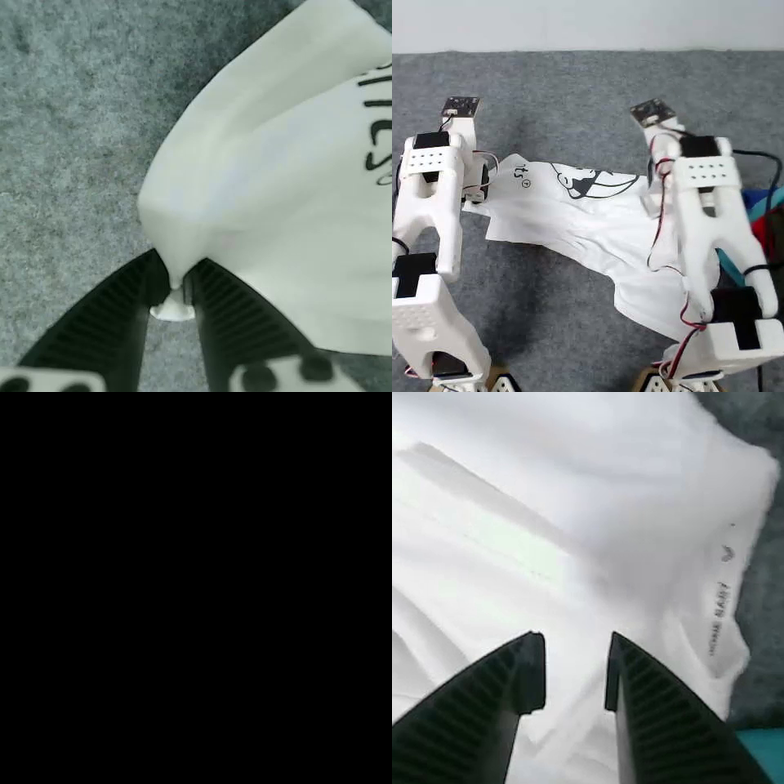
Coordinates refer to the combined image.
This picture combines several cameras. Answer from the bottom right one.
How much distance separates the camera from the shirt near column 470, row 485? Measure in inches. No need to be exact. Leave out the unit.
6

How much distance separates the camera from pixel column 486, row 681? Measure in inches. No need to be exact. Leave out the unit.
4

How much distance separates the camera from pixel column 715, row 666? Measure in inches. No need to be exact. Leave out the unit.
7

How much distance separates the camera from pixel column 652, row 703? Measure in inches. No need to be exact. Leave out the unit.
4

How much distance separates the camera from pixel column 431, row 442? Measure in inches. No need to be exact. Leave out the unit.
6

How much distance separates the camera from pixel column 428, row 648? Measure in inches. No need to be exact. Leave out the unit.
7

